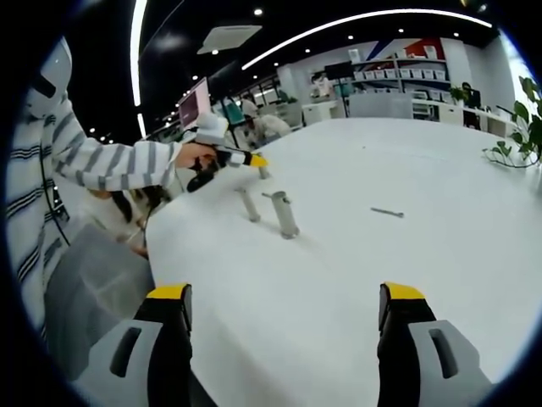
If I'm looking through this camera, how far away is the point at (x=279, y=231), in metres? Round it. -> Relative to the camera, the point at (x=279, y=231) sits at a depth of 0.27m.
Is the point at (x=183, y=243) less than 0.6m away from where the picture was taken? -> Yes.
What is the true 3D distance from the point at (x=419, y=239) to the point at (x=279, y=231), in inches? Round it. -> As the crow flies, the point at (x=419, y=239) to the point at (x=279, y=231) is 8in.
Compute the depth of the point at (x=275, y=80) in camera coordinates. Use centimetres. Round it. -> The distance between the lens and the point at (x=275, y=80) is 477cm.
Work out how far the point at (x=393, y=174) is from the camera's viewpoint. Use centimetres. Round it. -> Relative to the camera, the point at (x=393, y=174) sits at a depth of 31cm.
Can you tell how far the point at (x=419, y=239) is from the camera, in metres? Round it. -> The camera is separated from the point at (x=419, y=239) by 0.17m.
